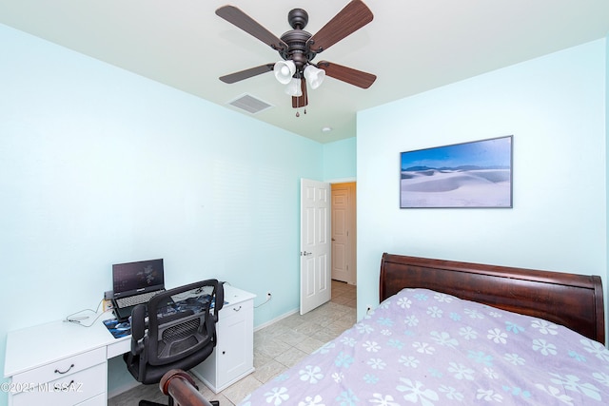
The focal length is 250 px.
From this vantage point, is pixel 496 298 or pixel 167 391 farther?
pixel 496 298

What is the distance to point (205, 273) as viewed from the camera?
104 inches

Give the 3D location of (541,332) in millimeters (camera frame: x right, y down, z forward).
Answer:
(1435, 782, 1501)

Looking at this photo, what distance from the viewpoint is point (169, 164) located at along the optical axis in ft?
7.93

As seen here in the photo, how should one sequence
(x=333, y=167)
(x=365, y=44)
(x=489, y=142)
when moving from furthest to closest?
1. (x=333, y=167)
2. (x=489, y=142)
3. (x=365, y=44)

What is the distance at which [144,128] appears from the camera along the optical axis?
224cm

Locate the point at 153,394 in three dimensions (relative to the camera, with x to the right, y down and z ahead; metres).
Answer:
(-1.25, 1.59, 2.06)

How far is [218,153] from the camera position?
2.80 meters

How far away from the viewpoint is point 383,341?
1531mm

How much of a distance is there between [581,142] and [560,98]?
37 centimetres

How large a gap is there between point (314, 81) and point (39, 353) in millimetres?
2202

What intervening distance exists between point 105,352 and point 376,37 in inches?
105

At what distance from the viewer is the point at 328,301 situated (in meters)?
4.21

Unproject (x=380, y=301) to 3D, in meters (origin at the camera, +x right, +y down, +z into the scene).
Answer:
(0.75, 0.98, 2.47)

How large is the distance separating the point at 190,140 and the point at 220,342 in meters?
1.96

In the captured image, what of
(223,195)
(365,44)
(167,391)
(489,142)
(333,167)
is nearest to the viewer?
(167,391)

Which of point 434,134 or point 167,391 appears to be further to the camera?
point 434,134

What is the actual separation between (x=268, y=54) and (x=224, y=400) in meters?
2.76

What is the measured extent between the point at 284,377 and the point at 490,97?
104 inches

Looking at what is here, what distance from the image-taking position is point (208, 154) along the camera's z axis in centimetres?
271

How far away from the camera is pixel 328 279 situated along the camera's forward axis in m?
4.27

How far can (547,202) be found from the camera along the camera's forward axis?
1.92 metres

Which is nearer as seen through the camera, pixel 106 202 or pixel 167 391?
pixel 167 391
